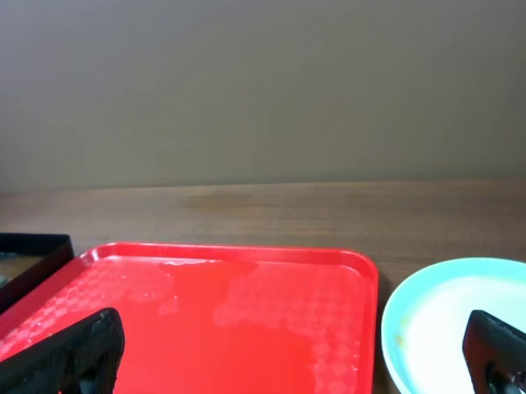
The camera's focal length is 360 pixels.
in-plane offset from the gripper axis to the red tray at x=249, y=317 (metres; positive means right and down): -0.046, 0.187
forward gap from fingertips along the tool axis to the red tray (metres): 0.199
